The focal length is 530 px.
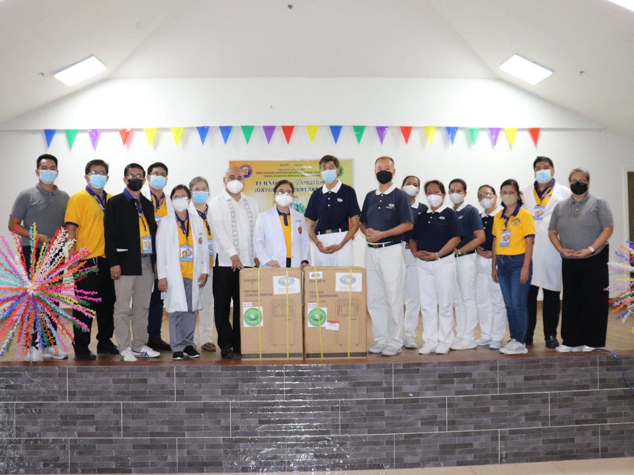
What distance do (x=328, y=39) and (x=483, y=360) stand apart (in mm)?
5031

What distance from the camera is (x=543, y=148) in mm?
7828

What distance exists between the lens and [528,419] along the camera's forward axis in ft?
10.9

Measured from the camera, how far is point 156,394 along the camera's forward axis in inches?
128

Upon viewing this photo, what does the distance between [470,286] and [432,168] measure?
12.2 feet

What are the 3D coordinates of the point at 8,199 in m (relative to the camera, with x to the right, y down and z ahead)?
(-4.36, -0.54, 7.53)

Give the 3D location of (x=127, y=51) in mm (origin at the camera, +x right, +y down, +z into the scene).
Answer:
(-2482, -2450, 6975)

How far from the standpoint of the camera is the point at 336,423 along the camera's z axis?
3231mm

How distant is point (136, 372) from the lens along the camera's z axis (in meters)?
3.28

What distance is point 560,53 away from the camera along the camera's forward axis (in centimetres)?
631

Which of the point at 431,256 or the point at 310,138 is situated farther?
the point at 310,138

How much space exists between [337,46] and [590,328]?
4.92 metres

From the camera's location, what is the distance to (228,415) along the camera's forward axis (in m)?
3.22

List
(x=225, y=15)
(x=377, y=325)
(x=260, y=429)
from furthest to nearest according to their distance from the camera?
(x=225, y=15), (x=377, y=325), (x=260, y=429)

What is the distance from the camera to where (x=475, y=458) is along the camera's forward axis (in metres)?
3.26

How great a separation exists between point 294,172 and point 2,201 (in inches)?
163

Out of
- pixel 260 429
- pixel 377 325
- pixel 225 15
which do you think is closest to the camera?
pixel 260 429

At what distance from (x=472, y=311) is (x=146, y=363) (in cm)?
247

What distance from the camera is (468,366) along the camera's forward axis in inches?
131

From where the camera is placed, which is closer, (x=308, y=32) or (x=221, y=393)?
(x=221, y=393)

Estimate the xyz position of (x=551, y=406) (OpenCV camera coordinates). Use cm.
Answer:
(148, 107, 334)

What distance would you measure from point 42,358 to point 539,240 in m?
3.92

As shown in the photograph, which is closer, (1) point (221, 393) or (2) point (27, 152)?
(1) point (221, 393)
